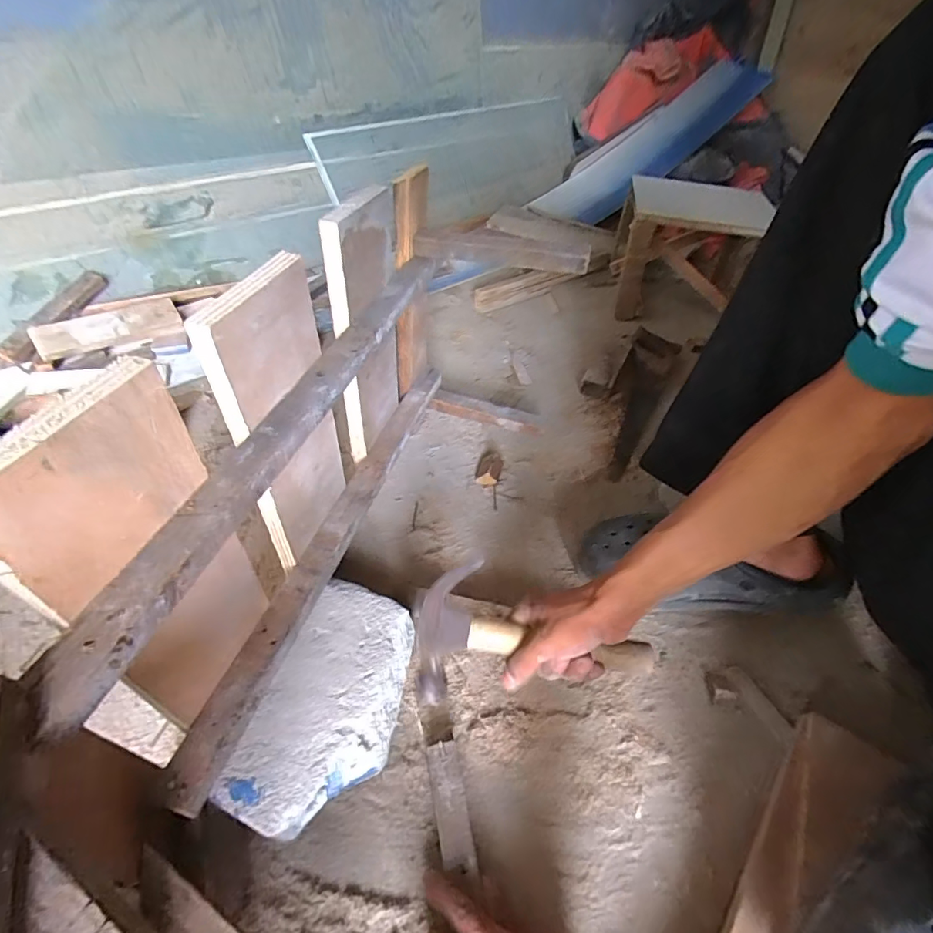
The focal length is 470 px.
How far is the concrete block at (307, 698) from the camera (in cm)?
43.6
